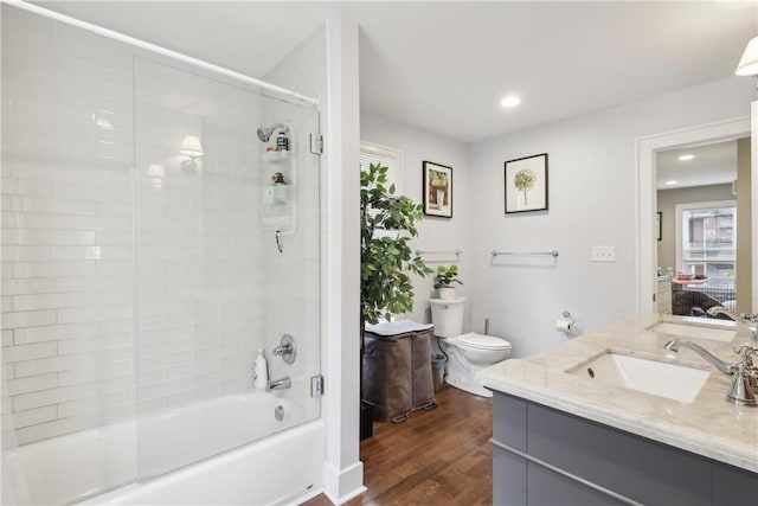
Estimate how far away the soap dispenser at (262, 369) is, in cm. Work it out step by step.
Opposite edges: (260, 349), (261, 390)
Physical span: about 25.6 cm
Apparent span = sqrt((261 - 260)^2 + (390 - 349)^2) = 41 px
Focal length: about 360 px
Distance = focal length * physical span / apparent span = 360 * 25.6 / 41 = 224.8 cm
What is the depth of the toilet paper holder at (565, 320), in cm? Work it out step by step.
Opposite edges: (570, 313), (558, 331)
Physical span: about 18.5 cm
Apparent span = sqrt((570 - 558)^2 + (331 - 313)^2) = 22 px
Distance = focal length * physical span / apparent span = 360 * 18.5 / 22 = 302.7 cm
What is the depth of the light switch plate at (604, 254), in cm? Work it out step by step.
Opposite edges: (591, 254), (615, 254)
Physical span: about 19.4 cm
Apparent span = 615 - 591 = 24 px
Distance = focal length * physical span / apparent span = 360 * 19.4 / 24 = 291.0 cm
